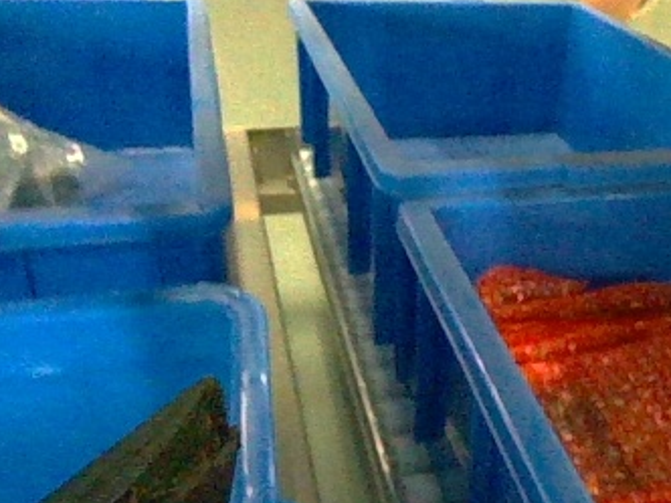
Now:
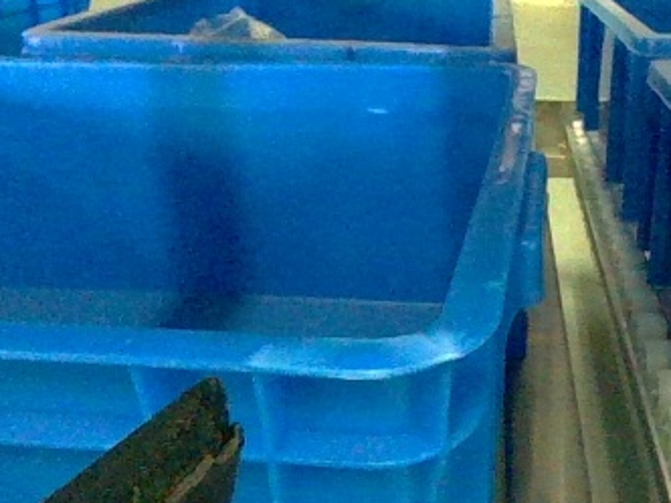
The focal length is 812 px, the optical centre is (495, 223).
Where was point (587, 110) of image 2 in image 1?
[314, 149]
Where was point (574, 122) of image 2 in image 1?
[301, 152]
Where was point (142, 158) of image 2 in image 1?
out of view
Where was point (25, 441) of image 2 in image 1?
out of view
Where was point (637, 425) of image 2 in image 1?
out of view
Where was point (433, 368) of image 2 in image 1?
out of view
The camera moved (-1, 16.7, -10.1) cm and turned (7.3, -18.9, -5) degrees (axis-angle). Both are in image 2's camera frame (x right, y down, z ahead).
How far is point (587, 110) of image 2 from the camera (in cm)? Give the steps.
In image 1: (314, 149)
Lens distortion: small
Corrected for the turn = (314, 149) rotated by (-7.3, 18.9, 5) degrees = (588, 250)
Shift in y = 250 − 110 = 140 px
Pixels from centre = 250 − 223 = 27 px
Depth = (focal length × move down − pixels from centre × move ahead) ÷ shift = (812 × 16.7 − 27 × (-10.1)) ÷ 140 = (13560.4 − (-272.7)) ÷ 140 = 13833.1 ÷ 140 = 98.8 cm
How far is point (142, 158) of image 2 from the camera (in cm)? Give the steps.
In image 1: out of view, so can't triangulate
Depth ≈ 51.2 cm
